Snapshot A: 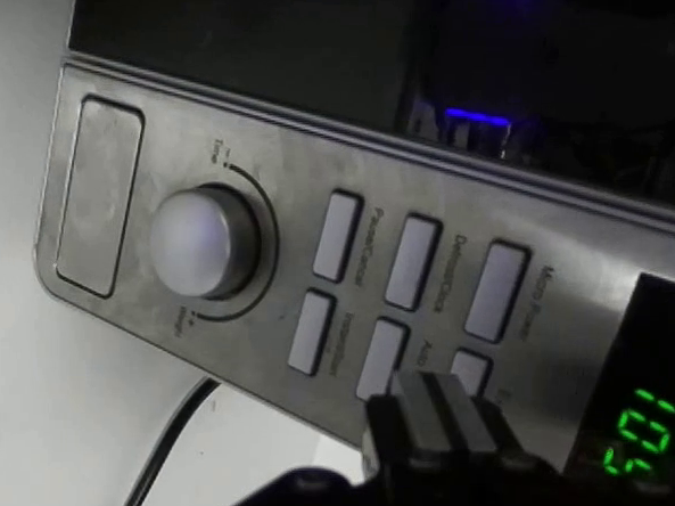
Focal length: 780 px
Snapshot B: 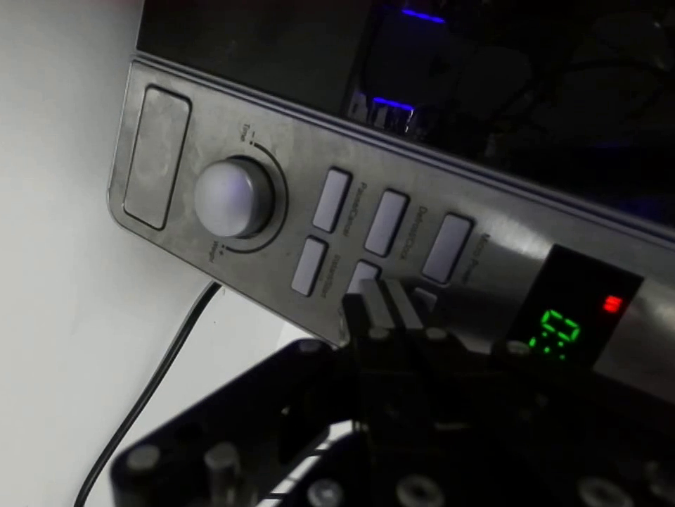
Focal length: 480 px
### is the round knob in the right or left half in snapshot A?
left

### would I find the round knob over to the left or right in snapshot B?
left

